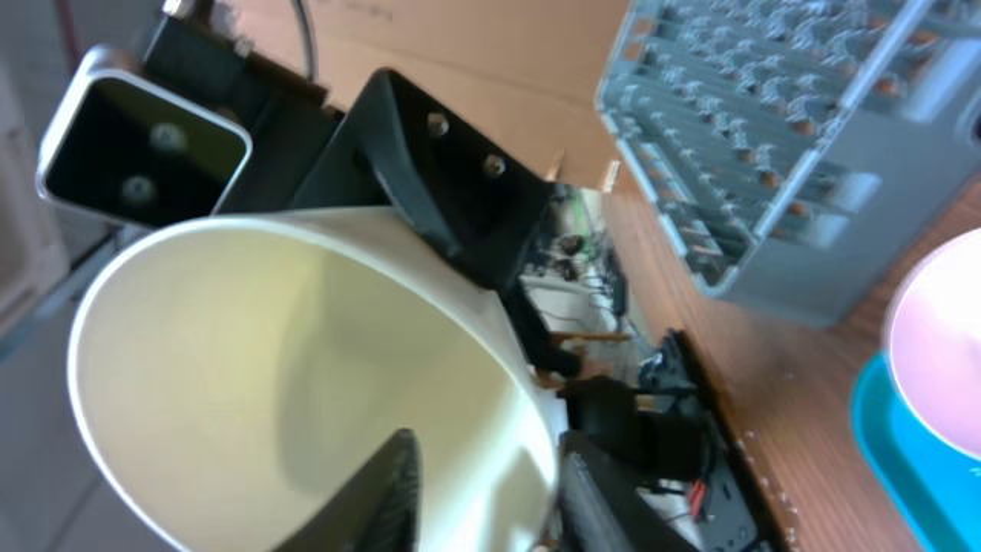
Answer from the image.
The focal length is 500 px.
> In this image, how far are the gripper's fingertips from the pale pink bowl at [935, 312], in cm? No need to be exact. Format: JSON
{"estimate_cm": 32}
